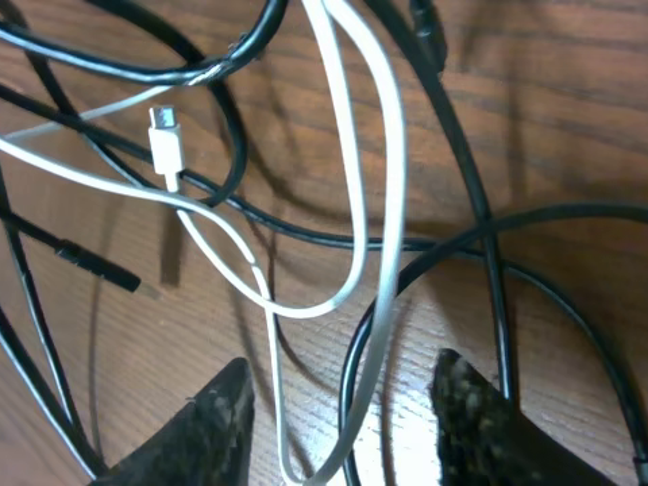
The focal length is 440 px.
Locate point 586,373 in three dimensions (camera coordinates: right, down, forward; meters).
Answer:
(0.078, 0.039, 0.128)

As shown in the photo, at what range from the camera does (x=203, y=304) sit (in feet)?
0.641

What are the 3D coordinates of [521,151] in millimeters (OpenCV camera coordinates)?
(65, -30, 143)

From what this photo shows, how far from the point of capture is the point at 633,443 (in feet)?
0.393

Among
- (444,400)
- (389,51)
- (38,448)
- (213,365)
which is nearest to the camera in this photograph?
(444,400)

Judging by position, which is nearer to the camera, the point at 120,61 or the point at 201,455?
the point at 201,455

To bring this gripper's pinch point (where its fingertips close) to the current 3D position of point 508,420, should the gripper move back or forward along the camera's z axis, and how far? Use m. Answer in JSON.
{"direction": "back", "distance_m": 0.031}

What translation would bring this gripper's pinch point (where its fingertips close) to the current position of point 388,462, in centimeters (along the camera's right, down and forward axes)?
(2.1, 4.2, 5.7)

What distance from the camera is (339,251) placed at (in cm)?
16.8

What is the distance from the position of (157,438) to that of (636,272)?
0.434 feet

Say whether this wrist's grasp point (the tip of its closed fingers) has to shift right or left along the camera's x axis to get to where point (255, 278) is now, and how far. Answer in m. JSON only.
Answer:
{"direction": "left", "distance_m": 0.030}

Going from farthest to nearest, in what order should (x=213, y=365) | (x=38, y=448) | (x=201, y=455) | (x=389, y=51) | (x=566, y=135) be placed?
1. (x=38, y=448)
2. (x=213, y=365)
3. (x=389, y=51)
4. (x=566, y=135)
5. (x=201, y=455)

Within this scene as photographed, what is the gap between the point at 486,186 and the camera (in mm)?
147

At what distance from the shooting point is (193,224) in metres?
0.199

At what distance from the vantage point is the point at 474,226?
0.146m

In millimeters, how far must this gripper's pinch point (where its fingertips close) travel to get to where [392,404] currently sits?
66

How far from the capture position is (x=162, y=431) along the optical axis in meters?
0.065

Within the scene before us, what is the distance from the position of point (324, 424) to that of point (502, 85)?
0.137 m

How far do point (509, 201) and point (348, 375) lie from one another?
0.265 feet

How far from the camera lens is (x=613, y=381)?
0.405ft

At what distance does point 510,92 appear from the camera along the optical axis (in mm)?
146

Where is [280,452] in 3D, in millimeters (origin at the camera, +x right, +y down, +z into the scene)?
(-17, 81, 168)

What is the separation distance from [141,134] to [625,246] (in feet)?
0.707

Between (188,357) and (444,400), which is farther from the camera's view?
(188,357)

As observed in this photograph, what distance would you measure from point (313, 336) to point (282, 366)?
18 mm

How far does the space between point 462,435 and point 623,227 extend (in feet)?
0.297

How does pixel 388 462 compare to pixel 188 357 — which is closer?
pixel 388 462
